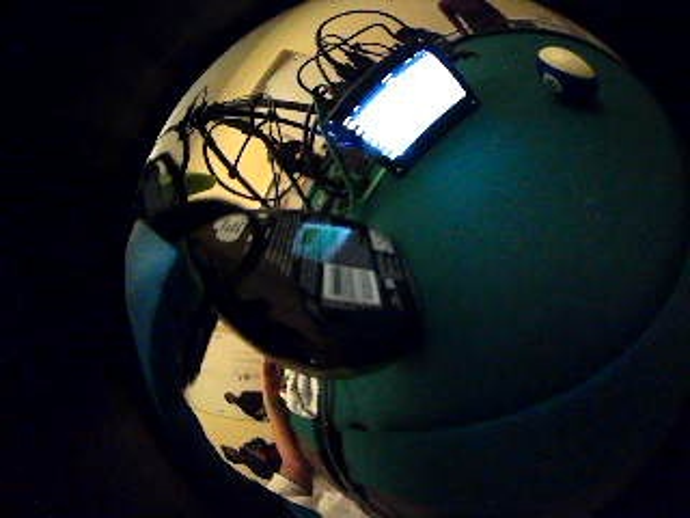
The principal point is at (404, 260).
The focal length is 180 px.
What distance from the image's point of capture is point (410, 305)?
0.12 m

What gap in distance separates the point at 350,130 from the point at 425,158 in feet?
0.28

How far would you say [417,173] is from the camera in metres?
0.17

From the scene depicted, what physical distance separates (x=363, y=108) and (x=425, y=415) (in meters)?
0.26

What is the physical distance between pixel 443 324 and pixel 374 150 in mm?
174

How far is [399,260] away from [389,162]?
0.365 feet

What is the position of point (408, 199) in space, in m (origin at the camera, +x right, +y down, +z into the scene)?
(0.004, -0.062, 0.172)

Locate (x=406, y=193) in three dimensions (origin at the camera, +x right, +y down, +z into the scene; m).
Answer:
(0.002, -0.072, 0.178)

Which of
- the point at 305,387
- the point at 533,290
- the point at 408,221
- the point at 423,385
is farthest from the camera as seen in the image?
the point at 305,387

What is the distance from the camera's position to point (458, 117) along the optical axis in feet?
0.47

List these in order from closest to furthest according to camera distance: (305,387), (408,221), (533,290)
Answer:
(533,290), (408,221), (305,387)

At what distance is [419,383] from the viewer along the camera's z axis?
4.12 inches

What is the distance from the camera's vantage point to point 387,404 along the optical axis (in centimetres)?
11.8

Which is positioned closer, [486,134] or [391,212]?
[486,134]

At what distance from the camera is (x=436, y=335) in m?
0.11

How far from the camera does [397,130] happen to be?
0.15m

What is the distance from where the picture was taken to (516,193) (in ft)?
0.30

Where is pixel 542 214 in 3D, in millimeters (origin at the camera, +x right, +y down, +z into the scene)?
(78, -26, 77)

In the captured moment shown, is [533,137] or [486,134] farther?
[486,134]

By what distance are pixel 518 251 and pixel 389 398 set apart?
146 mm

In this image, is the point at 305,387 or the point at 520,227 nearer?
the point at 520,227

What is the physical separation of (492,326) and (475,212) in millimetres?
75

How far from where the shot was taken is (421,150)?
0.561ft
